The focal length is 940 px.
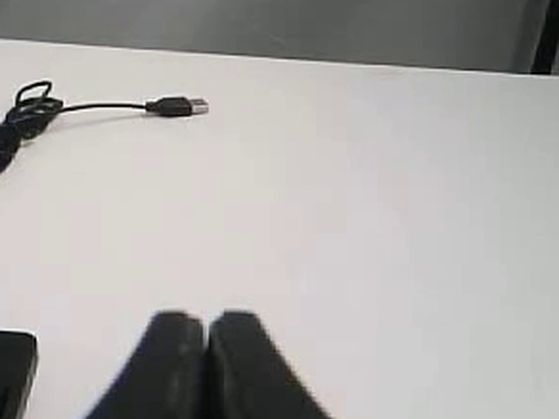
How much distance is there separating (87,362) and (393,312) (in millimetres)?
144

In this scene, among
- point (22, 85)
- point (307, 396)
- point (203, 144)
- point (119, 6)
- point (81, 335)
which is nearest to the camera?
point (307, 396)

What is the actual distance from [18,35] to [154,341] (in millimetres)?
1051

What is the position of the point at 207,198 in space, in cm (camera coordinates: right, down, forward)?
(-3.9, -0.6, 51.3)

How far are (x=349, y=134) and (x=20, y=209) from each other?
217mm

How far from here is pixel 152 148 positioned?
0.554 m

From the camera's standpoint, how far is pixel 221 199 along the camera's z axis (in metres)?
0.513

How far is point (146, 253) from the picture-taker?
46.1 cm

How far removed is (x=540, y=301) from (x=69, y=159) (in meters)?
0.262

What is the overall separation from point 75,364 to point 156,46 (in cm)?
75.8

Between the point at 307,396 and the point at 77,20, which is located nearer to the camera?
the point at 307,396

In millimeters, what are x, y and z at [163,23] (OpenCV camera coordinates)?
(-135, -217, 1085)

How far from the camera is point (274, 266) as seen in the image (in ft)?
1.525

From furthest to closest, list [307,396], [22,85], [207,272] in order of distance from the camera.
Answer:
[22,85], [207,272], [307,396]

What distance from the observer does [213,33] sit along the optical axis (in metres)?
1.092

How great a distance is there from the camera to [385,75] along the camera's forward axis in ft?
2.242

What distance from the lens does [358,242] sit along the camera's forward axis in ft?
1.619

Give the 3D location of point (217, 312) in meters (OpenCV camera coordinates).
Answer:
(-0.028, 0.047, 0.429)

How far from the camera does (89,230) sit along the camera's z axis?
1.554 feet

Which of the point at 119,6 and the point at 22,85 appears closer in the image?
the point at 22,85

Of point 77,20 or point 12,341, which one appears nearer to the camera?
point 12,341

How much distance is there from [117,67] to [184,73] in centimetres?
4.7

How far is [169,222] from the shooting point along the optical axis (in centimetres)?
48.7
